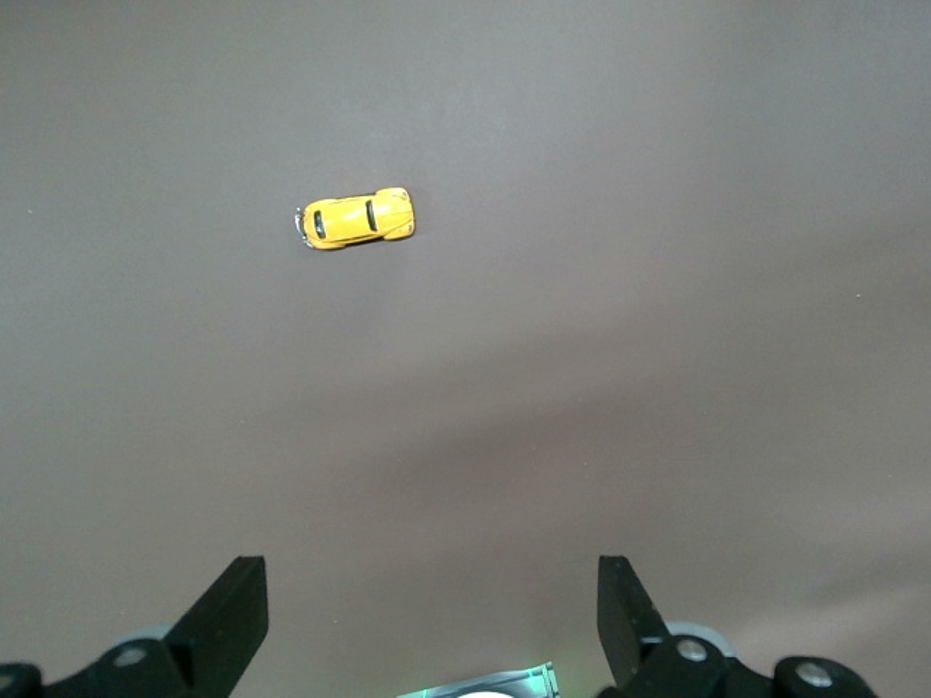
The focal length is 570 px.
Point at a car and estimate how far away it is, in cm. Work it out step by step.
Position in the image: (358, 217)
Edges: (298, 229), (414, 210)
Span in the image = √((414 − 298)² + (229 − 210)²) = 118 px
Physical span ≈ 11.7 cm
Distance = focal length × physical span / span in the image = 570 × 11.7 / 118 = 56.5 cm
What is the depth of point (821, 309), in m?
0.602
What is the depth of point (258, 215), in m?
0.556
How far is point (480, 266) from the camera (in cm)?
57.7
